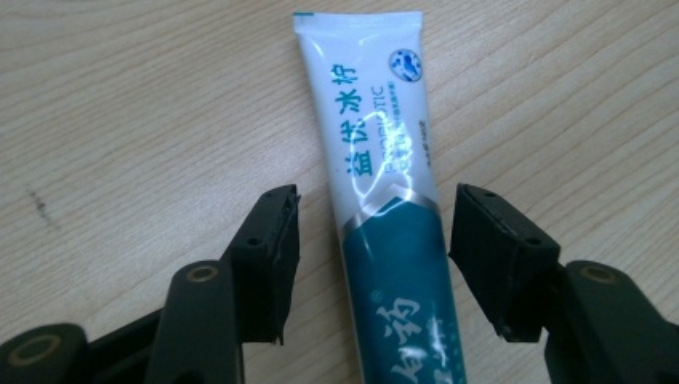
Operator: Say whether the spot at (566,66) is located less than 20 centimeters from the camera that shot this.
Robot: yep
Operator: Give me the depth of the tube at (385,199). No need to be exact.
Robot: I'd say 11 centimeters.
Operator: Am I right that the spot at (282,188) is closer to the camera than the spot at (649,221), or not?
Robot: yep
